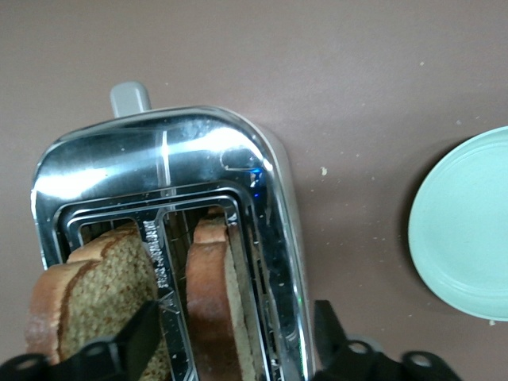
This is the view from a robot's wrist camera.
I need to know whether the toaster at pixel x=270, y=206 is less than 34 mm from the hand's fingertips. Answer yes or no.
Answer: No.
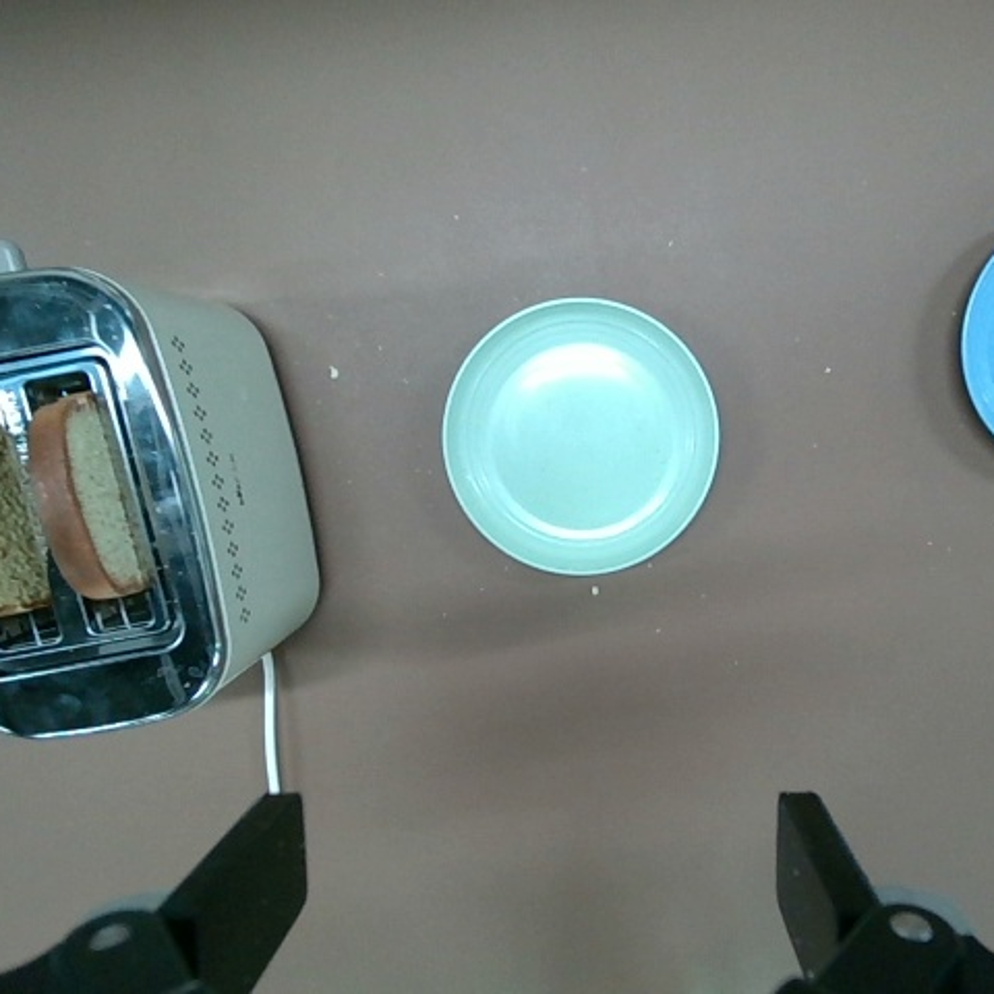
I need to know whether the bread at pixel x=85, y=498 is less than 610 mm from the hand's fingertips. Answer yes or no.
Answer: Yes.
